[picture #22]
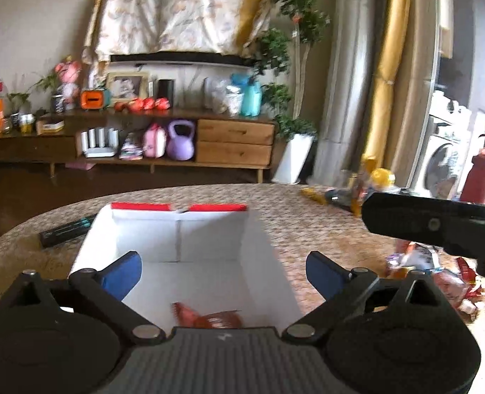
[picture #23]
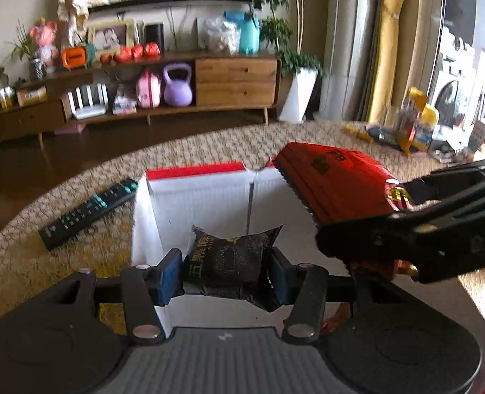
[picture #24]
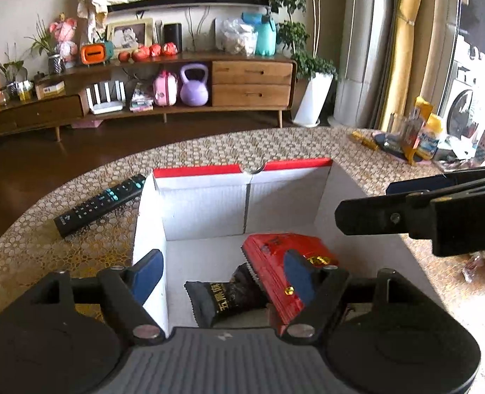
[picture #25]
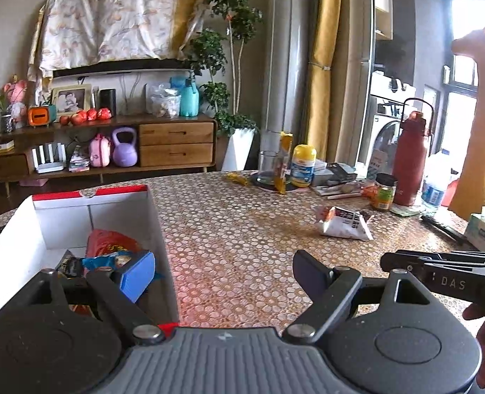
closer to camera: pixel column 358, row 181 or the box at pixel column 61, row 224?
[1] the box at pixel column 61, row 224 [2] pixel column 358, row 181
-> 1
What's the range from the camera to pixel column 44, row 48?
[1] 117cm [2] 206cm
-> 1
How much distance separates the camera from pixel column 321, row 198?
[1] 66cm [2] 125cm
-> 1
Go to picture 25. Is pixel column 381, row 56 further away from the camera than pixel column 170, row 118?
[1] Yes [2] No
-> 1
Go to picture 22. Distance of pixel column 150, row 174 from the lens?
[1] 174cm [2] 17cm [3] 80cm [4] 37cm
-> 1
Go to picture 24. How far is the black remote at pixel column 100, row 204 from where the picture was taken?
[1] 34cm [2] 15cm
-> 1
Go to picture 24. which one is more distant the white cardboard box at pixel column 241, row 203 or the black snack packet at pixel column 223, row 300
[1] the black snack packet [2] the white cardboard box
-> 2
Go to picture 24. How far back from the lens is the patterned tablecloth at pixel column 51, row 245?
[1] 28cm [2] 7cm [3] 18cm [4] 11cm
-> 1
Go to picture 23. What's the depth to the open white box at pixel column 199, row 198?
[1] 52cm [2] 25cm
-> 2
